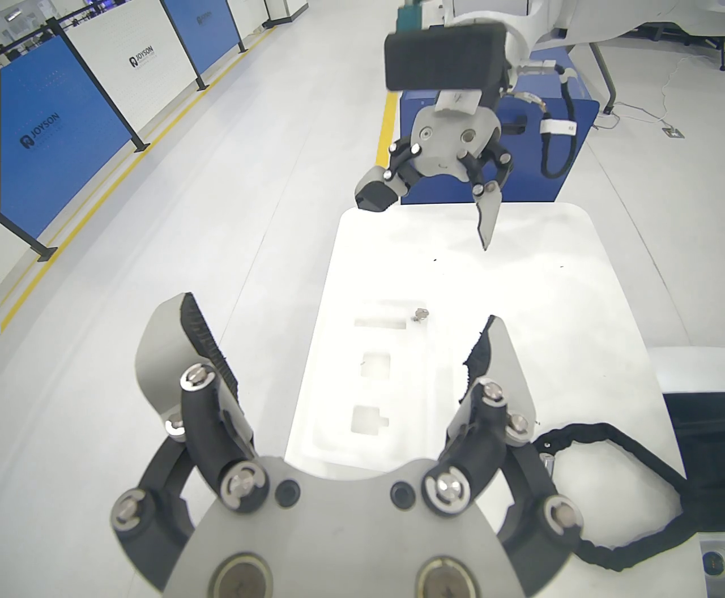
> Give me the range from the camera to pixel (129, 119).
about 2.61 meters
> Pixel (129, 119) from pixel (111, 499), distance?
about 3.40 meters
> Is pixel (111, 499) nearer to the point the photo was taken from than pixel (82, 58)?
yes
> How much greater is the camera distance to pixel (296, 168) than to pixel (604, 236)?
about 0.69 meters
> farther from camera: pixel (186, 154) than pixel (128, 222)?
yes
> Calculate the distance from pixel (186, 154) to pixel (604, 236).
about 3.23 meters
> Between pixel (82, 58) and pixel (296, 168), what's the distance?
about 2.26 meters
